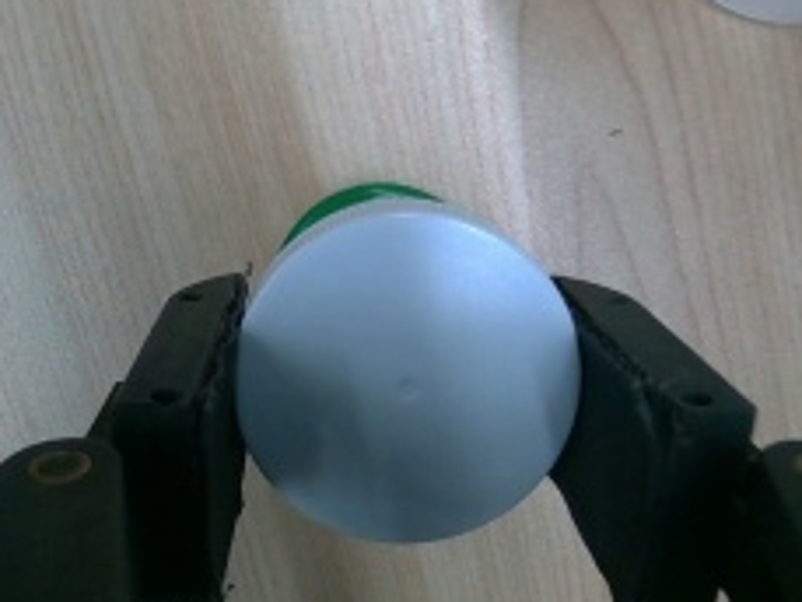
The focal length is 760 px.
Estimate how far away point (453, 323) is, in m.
0.085
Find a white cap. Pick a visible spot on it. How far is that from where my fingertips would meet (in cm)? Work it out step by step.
Where the fingertips would meet: at (388, 330), depth ≈ 11.2 cm
White cap: at (411, 376), depth ≈ 8.5 cm
Ahead = object depth - fingertip depth = 8.5 - 11.2 = -2.7 cm
Right of the fingertips ≈ 0.0 cm
Down from the fingertips ≈ 0.4 cm
Straight-line distance = √(ahead² + right² + down²) = √((-2.7)² + 0.0² + 0.4²) = 2.7 cm
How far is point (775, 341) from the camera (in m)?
0.141
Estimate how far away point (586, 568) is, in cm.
15.1
